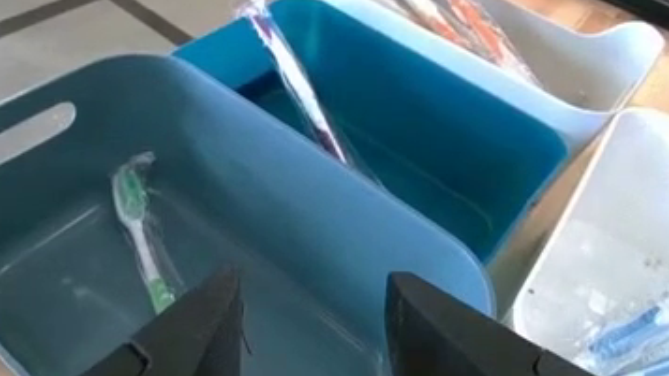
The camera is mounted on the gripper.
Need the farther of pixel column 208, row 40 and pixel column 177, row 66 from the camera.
pixel column 208, row 40
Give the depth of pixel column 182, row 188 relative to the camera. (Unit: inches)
about 12.2 in
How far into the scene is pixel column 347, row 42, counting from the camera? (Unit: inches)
about 14.8 in
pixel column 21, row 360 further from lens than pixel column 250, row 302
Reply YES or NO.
NO
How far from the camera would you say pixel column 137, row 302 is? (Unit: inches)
about 10.6 in
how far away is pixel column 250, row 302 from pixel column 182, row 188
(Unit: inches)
about 2.8 in
